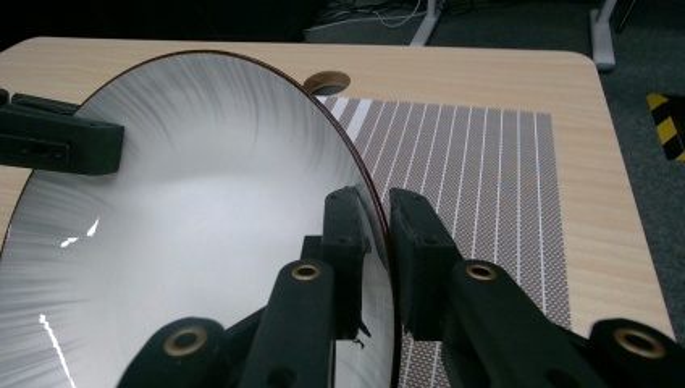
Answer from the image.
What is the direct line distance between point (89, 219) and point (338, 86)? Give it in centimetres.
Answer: 27.2
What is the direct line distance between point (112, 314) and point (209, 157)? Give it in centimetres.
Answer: 8.3
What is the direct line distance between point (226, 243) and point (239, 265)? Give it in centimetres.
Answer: 1.2
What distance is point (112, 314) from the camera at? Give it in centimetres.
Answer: 15.5
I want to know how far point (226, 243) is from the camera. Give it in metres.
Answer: 0.146
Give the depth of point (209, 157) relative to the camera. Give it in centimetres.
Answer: 15.0
